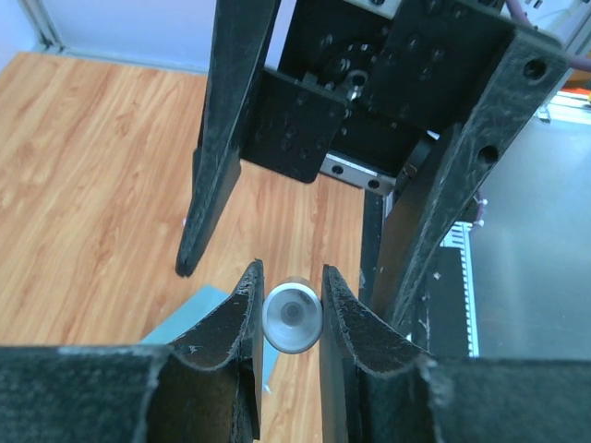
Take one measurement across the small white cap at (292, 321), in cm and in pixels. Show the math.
True span ≈ 2.0 cm
Edge pixels: (292, 282), (292, 353)
Span in pixels = 353 - 282 = 71 px
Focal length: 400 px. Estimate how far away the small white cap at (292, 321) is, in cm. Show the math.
Distance = focal length · true span / span in pixels = 400 · 2.0 / 71 = 11.3 cm
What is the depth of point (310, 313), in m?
0.117
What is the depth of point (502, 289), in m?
0.568
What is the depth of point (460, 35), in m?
0.140
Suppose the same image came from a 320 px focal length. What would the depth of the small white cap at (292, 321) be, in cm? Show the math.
Distance = focal length · true span / span in pixels = 320 · 2.0 / 71 = 9.0 cm
